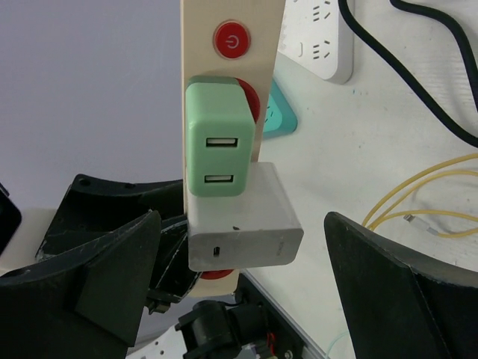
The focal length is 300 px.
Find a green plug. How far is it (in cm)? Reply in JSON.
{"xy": [218, 134], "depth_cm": 11.2}
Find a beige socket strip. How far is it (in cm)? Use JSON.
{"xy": [199, 45], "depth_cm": 12.9}
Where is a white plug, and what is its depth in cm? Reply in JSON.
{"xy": [243, 224], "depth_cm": 13.5}
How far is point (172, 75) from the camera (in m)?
0.609
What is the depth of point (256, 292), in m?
0.542
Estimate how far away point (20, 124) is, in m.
0.509
